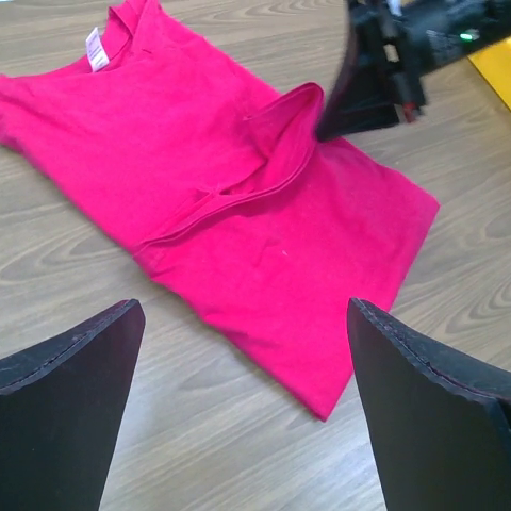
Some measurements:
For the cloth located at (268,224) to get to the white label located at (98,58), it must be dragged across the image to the left.
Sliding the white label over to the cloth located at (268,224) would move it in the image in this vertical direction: down.
